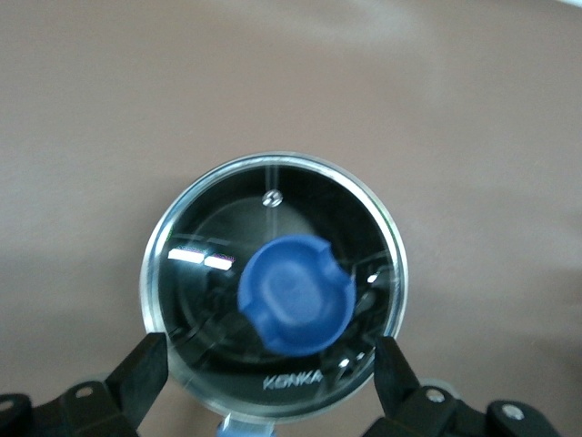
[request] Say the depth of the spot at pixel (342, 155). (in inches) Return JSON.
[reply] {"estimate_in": 13.1}
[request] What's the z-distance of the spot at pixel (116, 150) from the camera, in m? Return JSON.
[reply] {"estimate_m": 0.294}
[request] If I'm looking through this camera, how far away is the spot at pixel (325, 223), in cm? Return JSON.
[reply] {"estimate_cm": 25.1}
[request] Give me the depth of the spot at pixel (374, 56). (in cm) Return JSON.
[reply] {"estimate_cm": 34.9}
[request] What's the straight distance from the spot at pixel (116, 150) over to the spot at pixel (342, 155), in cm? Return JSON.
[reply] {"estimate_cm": 19.8}
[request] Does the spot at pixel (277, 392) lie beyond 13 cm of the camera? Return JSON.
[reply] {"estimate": true}
